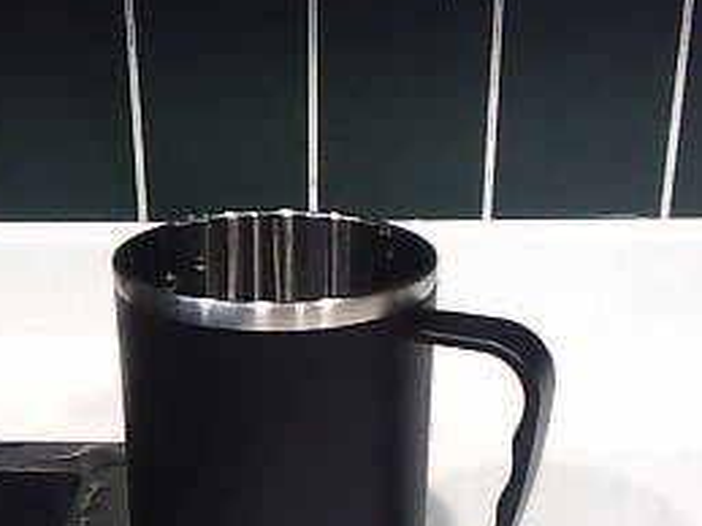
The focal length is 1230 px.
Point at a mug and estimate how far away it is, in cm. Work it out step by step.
Position in the image: (283, 464)
Edge pixels: (127, 460), (546, 433)
Apparent size = √((546 - 127)² + (460 - 433)²) = 420 px
Real size ≈ 10.7 cm
Distance from the camera = focal length × real size / apparent size = 1230 × 10.7 / 420 = 31.3 cm
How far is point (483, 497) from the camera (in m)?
0.428
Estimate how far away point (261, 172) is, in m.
0.543
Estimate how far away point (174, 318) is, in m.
0.293
